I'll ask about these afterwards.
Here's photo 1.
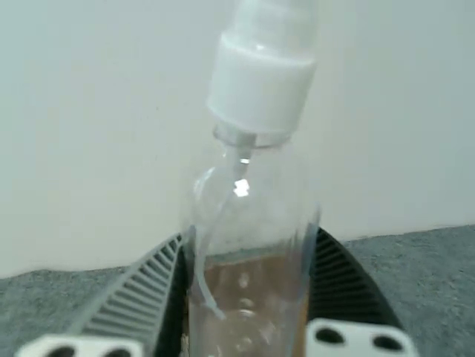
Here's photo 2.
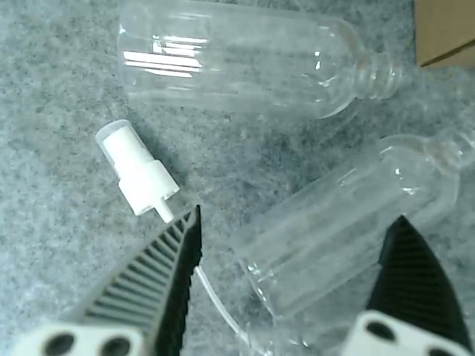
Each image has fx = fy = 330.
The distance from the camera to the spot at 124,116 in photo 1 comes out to 39 cm.
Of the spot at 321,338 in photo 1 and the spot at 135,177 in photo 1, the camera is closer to the spot at 321,338 in photo 1.
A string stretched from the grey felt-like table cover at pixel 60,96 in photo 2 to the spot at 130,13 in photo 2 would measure 5 cm.
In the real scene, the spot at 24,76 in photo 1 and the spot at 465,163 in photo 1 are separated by 59 cm, point to point.
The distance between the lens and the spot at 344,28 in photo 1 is 37 cm.
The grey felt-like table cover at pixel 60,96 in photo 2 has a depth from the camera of 17 cm.
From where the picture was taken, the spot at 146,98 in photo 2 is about 17 cm away.
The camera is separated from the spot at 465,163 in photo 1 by 50 cm.
